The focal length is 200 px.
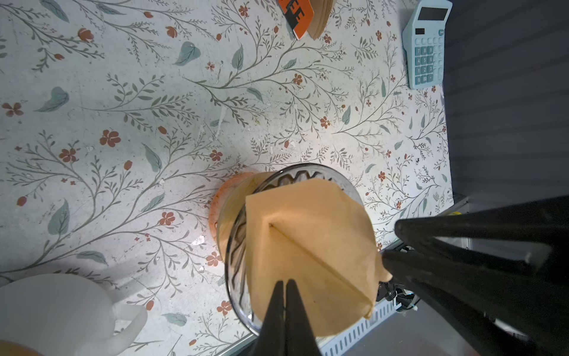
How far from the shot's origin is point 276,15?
285 mm

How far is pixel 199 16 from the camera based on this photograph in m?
0.240

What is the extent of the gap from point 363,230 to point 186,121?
22.0cm

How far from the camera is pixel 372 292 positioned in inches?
5.17

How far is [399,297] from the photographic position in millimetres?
430

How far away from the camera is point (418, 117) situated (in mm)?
442

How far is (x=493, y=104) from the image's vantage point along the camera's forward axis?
0.471 m

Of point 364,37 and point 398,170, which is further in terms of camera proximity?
point 398,170

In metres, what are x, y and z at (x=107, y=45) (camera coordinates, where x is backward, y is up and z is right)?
(-0.203, 0.126, -0.180)

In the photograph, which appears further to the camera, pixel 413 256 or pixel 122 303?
pixel 122 303

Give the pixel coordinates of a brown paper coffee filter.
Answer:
(310, 246)

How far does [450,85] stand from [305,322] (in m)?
0.696

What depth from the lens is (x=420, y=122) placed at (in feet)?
1.465

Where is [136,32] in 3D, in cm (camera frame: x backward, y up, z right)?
(-21.3, 14.5, -15.9)

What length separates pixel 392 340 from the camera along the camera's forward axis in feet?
1.384

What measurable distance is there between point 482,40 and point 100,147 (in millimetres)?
750

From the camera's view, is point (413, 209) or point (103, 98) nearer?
point (103, 98)

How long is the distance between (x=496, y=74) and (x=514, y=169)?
0.691 ft

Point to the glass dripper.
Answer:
[237,255]
